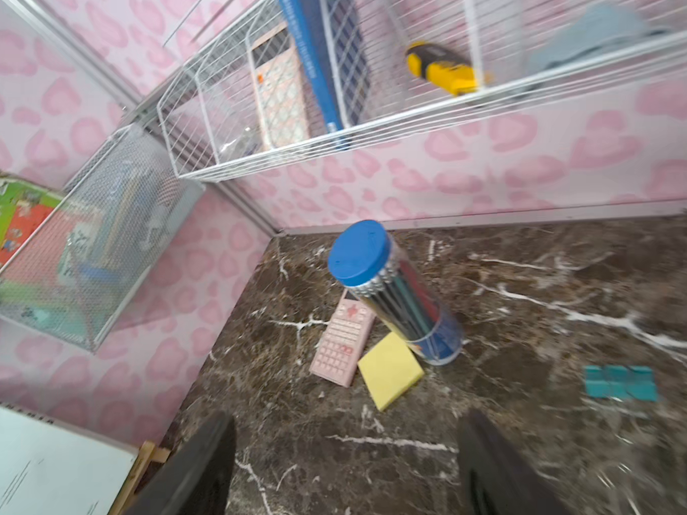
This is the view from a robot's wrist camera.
Does the pink calculator lie closer than 10 inches to the tips of the claw?
a: Yes
b: No
Answer: b
Align with the blue lid: left or right?
a: left
b: right
Answer: b
How far must you still advance to be level with the blue lid?
a: 9.0 inches
b: 5.1 inches
Answer: a
